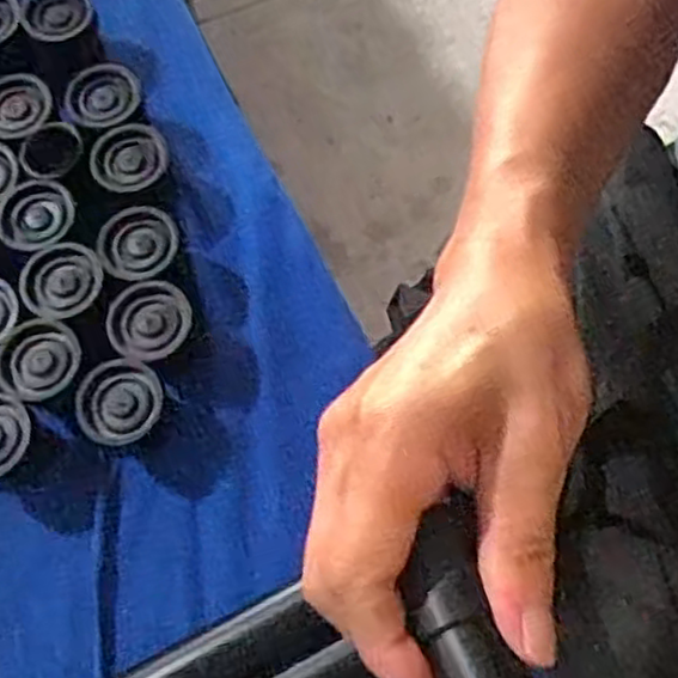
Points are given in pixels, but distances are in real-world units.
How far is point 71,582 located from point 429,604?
18.4cm

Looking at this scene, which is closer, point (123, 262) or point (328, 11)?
point (123, 262)

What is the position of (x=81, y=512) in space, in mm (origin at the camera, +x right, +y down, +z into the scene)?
(-109, 73, 367)

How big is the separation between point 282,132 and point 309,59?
0.430ft

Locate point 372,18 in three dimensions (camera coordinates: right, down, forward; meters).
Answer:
(0.050, -0.475, 1.248)

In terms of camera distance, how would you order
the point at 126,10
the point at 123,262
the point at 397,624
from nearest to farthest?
the point at 397,624
the point at 123,262
the point at 126,10

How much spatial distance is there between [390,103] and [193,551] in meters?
0.956

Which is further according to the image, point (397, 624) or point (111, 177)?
point (111, 177)

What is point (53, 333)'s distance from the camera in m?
0.360

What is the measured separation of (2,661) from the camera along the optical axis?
1.176 feet

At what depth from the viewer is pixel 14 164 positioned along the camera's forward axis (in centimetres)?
38.3

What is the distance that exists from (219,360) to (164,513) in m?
0.070

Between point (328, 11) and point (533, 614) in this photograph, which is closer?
point (533, 614)

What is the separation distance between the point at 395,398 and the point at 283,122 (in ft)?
3.226

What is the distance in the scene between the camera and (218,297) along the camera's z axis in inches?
15.35

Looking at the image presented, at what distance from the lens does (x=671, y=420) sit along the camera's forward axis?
0.410 m

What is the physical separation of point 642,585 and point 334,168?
845 mm

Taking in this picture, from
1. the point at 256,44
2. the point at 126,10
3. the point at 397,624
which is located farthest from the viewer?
the point at 256,44

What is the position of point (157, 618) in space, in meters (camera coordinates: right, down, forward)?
(-0.075, 0.116, 0.361)

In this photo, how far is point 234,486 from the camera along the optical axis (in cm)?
36.9

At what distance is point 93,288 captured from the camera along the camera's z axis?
0.363 meters

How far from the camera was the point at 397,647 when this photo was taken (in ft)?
0.783

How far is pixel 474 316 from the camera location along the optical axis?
0.263m
